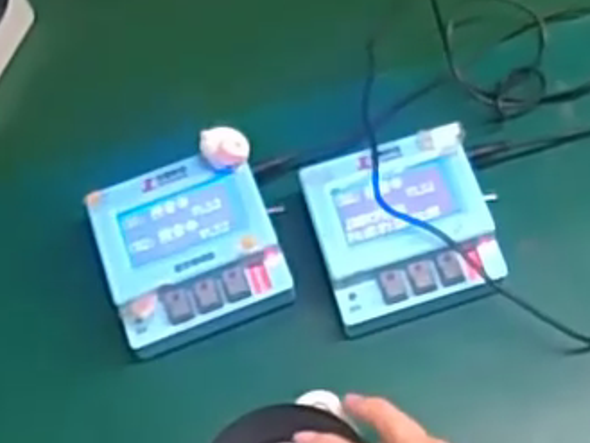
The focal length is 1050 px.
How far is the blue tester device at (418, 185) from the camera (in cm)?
63.8
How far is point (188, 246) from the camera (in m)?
0.617
